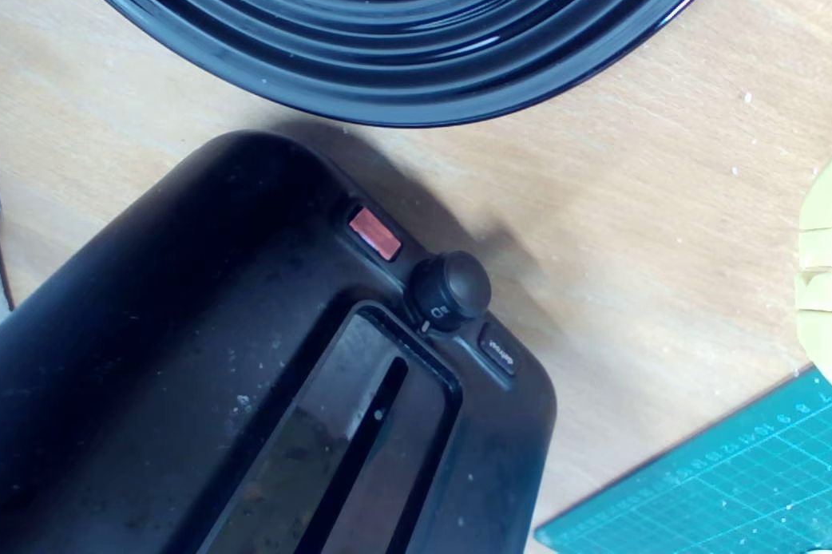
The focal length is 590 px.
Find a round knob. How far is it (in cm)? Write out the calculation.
Position in the image: (448, 290)
Edge pixels: (429, 258), (465, 322)
Span in the image = √((465 - 429)² + (322 - 258)²) = 73 px
Real span ≈ 3.6 cm
Distance from the camera = focal length · real span / span in the image = 590 · 3.6 / 73 = 29.1 cm
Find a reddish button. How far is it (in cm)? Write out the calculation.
Position in the image: (374, 234)
Edge pixels: (354, 214), (397, 253)
Span in the image = √((397 - 354)² + (253 - 214)²) = 58 px
Real span ≈ 2.7 cm
Distance from the camera = focal length · real span / span in the image = 590 · 2.7 / 58 = 27.5 cm
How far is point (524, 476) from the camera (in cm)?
30.5
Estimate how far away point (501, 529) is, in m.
0.28
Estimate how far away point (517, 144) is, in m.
0.30
